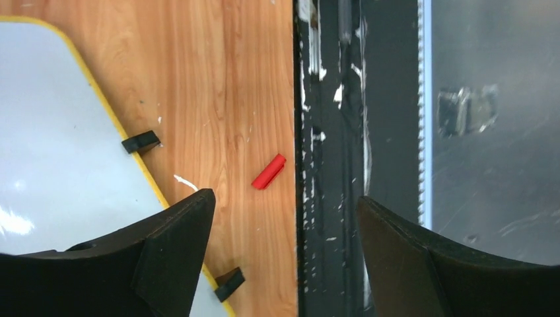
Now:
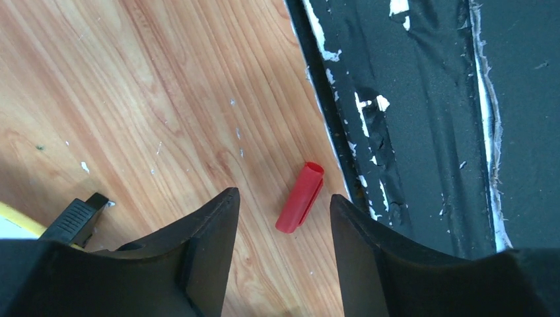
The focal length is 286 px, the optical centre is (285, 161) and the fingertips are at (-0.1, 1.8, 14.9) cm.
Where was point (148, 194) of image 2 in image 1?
[186, 147]
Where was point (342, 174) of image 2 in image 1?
[294, 167]
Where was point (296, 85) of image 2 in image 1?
[286, 115]
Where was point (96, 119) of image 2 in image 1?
[182, 98]
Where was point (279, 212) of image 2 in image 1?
[254, 177]
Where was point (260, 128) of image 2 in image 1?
[262, 129]
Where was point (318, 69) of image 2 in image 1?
[298, 111]
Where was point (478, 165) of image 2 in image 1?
[360, 182]
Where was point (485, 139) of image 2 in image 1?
[364, 169]
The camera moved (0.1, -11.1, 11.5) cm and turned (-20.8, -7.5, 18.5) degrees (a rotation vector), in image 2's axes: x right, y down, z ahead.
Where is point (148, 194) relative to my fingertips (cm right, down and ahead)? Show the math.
In image 1: (186, 147)
Lens distortion: small
With the camera's turn undone = (186, 147) rotated by (20.8, 7.5, -18.5) degrees = (205, 69)
Shift in y = 69 − 194 = -125 px
Pixels from centre = 69 − 161 = -92 px
Depth = (focal length × move down − pixels from centre × move ahead) / shift = (286 × (-11.1) − (-92) × 11.5) / (-125) = (-3174.6 − (-1058)) / (-125) = -2116.6 / (-125) = 16.9 cm
Right of the camera = (x − centre x) × depth / focal length = (148 − 285) × 16.9 / 286 = -8.1 cm
Down from the camera = (y − centre y) × depth / focal length = (194 − 161) × 16.9 / 286 = 1.9 cm
From the fingertips = (right, down, depth) − fingertips = (-8.1, 1.9, 16.9) − (-0.1, 1.8, 14.9) = (-8.0, 0.1, 2.0) cm
If I closed now, would that point be between the fingertips? no
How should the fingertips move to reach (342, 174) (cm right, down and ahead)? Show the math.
In image 1: (294, 167)
Lens distortion: small
With the camera's turn undone = (294, 167) rotated by (20.8, 7.5, -18.5) degrees = (317, 50)
Shift in y = 50 − 174 = -124 px
Pixels from centre = 50 − 161 = -111 px
Depth = (focal length × move down − pixels from centre × move ahead) / shift = (286 × (-11.1) − (-111) × 11.5) / (-124) = (-3174.6 − (-1276.5)) / (-124) = -1898.1 / (-124) = 15.3 cm
Right of the camera = (x − centre x) × depth / focal length = (342 − 285) × 15.3 / 286 = 3.0 cm
Down from the camera = (y − centre y) × depth / focal length = (174 − 161) × 15.3 / 286 = 0.7 cm
From the fingertips = (right, down, depth) − fingertips = (3.0, 0.7, 15.3) − (-0.1, 1.8, 14.9) = (3.1, -1.1, 0.4) cm
If I closed now, would that point be between the fingertips? maybe
